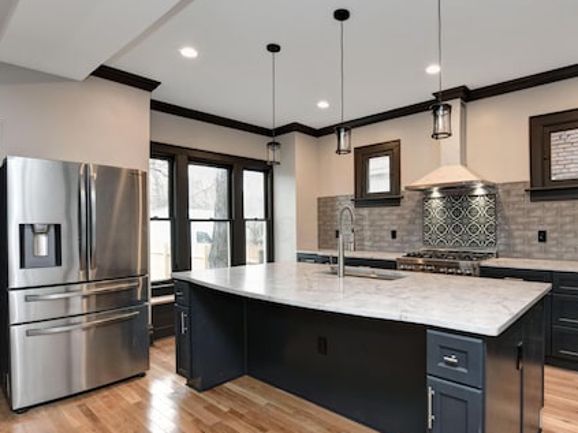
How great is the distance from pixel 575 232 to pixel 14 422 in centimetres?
478

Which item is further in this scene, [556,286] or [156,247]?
[156,247]

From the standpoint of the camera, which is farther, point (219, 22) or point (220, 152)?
point (220, 152)

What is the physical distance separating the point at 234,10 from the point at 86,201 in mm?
1789

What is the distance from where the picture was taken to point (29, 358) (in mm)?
2890

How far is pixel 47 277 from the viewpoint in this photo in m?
2.97

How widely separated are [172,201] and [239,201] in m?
0.97

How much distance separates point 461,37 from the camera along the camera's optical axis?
2.96m

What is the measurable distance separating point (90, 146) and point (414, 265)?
3.40m

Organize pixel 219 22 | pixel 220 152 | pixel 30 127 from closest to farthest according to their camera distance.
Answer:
pixel 219 22, pixel 30 127, pixel 220 152

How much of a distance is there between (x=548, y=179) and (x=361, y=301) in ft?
9.79

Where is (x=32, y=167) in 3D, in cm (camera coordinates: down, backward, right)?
(-34, -294, -177)

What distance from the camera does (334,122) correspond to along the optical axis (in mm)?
5589

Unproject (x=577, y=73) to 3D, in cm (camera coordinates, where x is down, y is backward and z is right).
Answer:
(-137, -337, 276)

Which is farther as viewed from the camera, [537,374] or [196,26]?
[196,26]

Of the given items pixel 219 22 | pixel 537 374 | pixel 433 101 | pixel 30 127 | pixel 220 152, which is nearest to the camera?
pixel 537 374

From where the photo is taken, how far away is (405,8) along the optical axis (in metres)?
2.61

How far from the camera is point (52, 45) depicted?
118 inches

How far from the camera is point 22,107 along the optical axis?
347 centimetres

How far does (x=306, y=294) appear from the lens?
2.08 metres

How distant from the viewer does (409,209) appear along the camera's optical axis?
4829 millimetres

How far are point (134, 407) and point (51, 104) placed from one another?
8.59ft

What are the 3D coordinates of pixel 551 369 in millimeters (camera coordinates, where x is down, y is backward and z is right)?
(1360, -3065, 2329)
